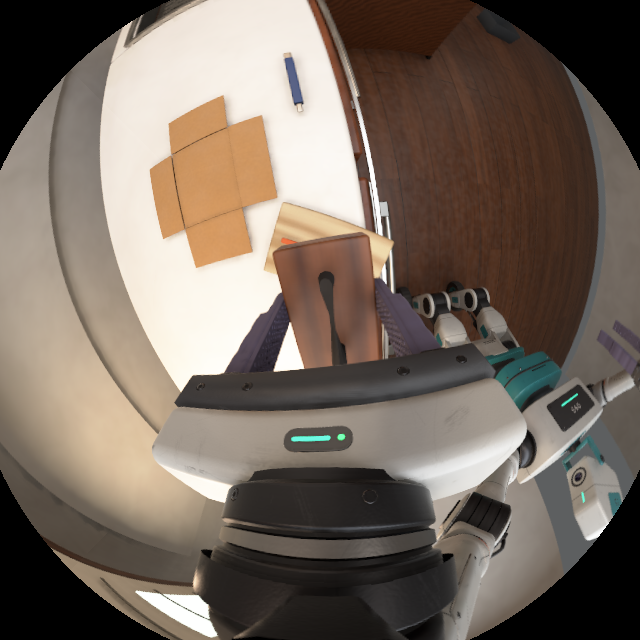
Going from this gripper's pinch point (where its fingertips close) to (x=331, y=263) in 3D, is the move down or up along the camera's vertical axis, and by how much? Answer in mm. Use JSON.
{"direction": "up", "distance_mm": 22}

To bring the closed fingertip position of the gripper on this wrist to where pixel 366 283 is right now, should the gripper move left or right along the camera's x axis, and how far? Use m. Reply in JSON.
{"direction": "right", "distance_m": 0.028}

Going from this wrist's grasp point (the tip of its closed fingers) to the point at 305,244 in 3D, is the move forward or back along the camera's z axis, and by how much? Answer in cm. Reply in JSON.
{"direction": "back", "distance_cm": 4.5}

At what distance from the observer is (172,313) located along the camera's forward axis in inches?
18.15

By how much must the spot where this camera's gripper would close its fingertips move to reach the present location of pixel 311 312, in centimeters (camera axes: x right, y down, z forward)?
(-1.8, 1.7, -2.0)

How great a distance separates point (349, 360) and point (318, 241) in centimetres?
11.9

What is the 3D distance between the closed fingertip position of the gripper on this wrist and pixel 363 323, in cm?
4.2

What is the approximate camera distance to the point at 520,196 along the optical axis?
91.2 centimetres

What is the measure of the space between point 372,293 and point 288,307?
0.074m

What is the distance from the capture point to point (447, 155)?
0.891m

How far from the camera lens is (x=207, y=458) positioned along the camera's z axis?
48 mm

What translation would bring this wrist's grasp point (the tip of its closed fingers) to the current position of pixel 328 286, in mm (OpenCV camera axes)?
(-5, -1, -53)

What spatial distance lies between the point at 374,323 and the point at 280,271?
0.095m

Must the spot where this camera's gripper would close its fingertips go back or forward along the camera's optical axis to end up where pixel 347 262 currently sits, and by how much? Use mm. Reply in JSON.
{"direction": "back", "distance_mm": 42}

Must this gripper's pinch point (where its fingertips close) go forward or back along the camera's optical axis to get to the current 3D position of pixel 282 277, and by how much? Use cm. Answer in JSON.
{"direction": "back", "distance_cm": 3.4}

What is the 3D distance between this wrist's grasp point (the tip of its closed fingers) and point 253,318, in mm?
300

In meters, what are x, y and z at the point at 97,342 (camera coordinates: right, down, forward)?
(-1.085, 0.110, 0.625)

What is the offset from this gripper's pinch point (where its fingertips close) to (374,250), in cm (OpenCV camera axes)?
(9.1, -10.6, 16.8)

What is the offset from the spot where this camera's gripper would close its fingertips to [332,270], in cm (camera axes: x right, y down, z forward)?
(-0.1, -1.7, -3.8)

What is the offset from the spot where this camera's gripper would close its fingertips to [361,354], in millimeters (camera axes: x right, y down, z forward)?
(31, 58, 1)
